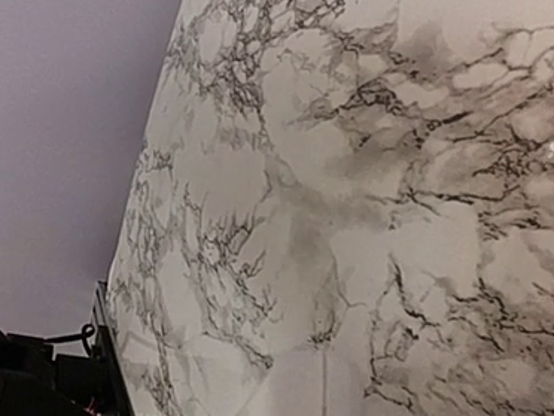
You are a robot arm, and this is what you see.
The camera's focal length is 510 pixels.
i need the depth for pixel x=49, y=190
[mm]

675

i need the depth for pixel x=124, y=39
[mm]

667

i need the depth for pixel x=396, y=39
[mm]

203

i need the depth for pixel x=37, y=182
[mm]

666

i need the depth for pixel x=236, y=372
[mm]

279

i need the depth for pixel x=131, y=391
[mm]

474

